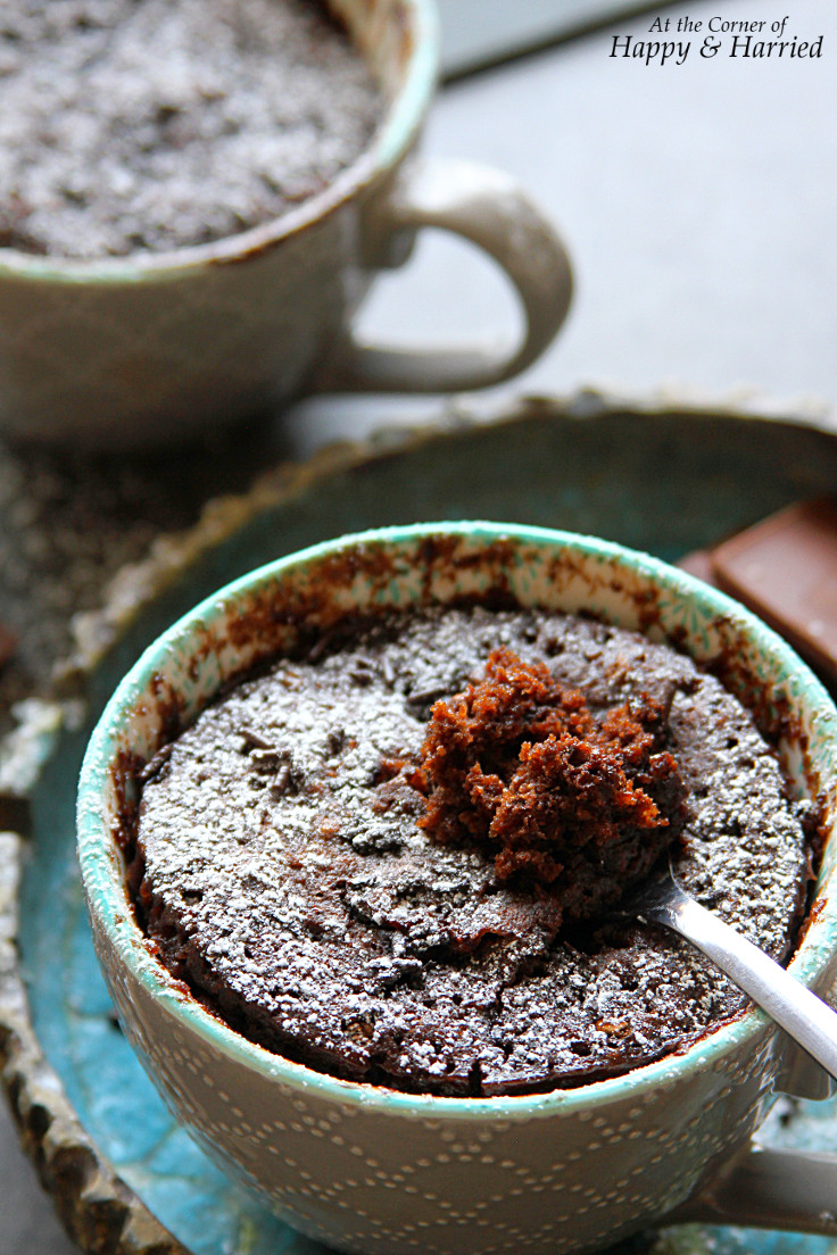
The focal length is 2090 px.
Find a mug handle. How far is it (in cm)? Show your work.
Pixel: (492, 232)
Edge pixels: (397, 390), (512, 180)
Apparent size = sqrt((512 - 397)**2 + (390 - 180)**2) = 239 px
True size ~ 4.3 cm
Distance from the camera = focal length * true size / apparent size = 2090 * 4.3 / 239 = 37.6 cm
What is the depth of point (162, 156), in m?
0.371
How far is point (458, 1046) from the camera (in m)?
0.257
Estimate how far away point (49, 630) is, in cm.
38.4
